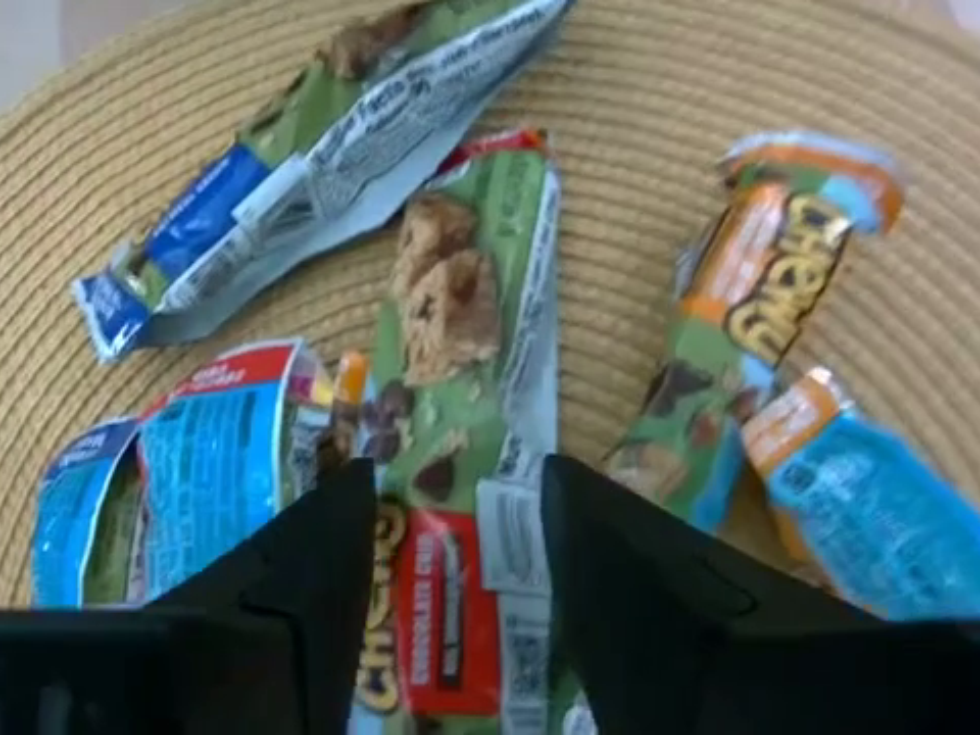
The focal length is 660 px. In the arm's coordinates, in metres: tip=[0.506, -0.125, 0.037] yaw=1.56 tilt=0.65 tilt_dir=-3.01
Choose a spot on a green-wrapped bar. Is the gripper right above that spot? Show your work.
Green-wrapped bar: pixel (460, 388)
Where the gripper would land: (465, 494)
Gap right in the image: about 0.000 m
Gap up in the image: about 0.020 m
Image right, in the arm's axes = (cos(yaw), sin(yaw)) = (cos(1.56), sin(1.56)) = (0.011, 1.000)
Image up, in the arm's axes = (-sin(yaw), cos(yaw)) = (-1.000, 0.011)
Move = gap right * image right + gap up * image up = 0.000 * (0.011, 1.000) + 0.020 * (-1.000, 0.011) = (-0.020, 0.000) m
Target = tip + move = (0.506, -0.125) + (-0.020, 0.000) = (0.486, -0.125) m
Length of the move = sqrt((-0.020)^2 + 0.000^2) = 0.02000 m
Lined up (within 0.02 m)? 0.02000 >= 0.02, so no
